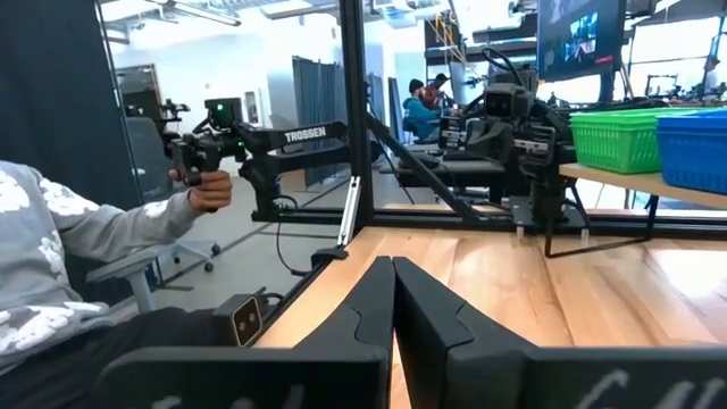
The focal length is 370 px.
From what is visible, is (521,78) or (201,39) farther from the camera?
(201,39)

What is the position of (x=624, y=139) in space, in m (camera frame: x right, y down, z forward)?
(0.312, -0.081, 0.433)

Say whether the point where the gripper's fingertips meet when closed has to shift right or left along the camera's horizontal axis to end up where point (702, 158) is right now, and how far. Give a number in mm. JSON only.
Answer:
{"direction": "right", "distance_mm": 314}

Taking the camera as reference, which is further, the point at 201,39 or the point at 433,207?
the point at 201,39

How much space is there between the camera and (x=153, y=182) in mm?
2373

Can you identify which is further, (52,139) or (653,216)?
(52,139)

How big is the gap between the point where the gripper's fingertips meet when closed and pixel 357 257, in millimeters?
528

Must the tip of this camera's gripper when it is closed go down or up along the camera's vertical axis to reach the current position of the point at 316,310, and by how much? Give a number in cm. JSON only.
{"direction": "down", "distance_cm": 11.4}

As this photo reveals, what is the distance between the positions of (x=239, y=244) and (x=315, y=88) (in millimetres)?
2362

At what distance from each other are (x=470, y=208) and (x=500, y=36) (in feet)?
15.086

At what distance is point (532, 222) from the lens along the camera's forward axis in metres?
0.671

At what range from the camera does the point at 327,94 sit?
4912mm

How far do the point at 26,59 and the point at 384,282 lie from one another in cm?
195.8

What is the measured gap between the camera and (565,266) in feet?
1.784

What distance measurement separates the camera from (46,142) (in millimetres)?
1456

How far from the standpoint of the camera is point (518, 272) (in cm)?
53.7

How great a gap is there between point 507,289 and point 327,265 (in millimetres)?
275

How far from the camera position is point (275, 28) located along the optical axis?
4.825 m

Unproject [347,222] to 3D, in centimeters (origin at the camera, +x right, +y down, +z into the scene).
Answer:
(-2.7, 2.9, 72.4)

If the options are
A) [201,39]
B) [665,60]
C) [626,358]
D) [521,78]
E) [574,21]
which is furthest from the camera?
[201,39]

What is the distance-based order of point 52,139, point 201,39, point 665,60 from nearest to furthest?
point 52,139, point 665,60, point 201,39

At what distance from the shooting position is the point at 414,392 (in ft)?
0.270

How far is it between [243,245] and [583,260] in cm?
314.6

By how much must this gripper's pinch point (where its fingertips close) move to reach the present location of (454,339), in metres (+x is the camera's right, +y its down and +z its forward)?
(0.005, 0.003, -0.048)

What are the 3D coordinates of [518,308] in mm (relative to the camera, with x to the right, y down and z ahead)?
(191, 123, 445)

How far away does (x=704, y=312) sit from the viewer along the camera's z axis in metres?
0.410
